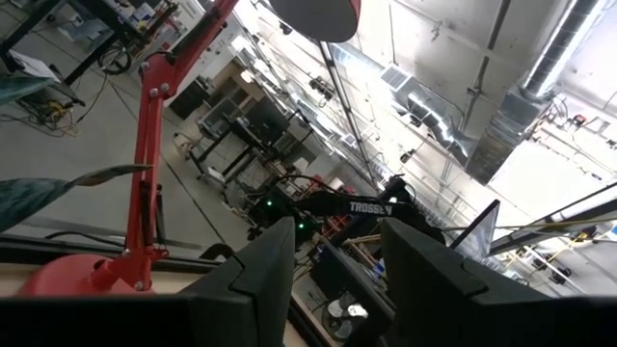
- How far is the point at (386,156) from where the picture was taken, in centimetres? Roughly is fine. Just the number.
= 427
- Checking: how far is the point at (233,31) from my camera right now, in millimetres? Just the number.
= 4534
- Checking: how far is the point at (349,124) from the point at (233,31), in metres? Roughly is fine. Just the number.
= 2.19
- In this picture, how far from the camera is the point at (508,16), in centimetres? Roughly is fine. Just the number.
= 198
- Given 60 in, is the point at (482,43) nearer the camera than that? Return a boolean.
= False
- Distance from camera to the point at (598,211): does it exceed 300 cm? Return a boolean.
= False
